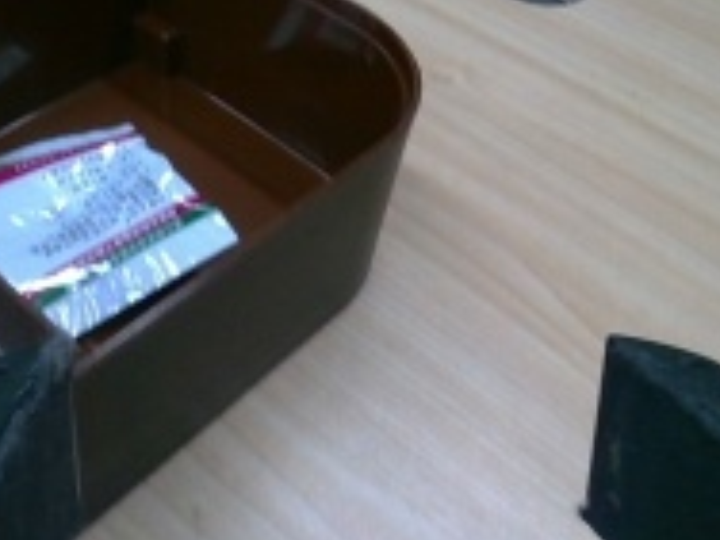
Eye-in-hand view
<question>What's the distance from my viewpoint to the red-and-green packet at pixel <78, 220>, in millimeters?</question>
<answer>~229 millimeters.</answer>
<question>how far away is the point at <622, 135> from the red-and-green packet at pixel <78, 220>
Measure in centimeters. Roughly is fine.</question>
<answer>~21 centimeters.</answer>
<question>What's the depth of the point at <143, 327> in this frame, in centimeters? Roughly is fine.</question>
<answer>~15 centimeters.</answer>
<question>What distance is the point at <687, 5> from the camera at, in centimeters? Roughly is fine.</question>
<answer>~40 centimeters.</answer>
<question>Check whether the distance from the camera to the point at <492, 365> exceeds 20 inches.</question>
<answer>No.</answer>
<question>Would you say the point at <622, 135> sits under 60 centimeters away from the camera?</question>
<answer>Yes.</answer>
